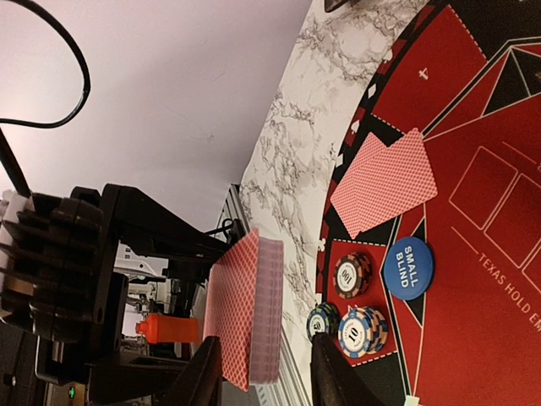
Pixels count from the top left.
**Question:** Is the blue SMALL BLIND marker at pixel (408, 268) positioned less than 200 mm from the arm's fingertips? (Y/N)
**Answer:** Y.

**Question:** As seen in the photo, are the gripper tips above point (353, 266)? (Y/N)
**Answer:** N.

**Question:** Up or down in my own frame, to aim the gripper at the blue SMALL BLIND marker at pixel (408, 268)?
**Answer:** Down.

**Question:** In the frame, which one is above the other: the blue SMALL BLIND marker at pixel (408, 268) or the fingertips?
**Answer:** The blue SMALL BLIND marker at pixel (408, 268).

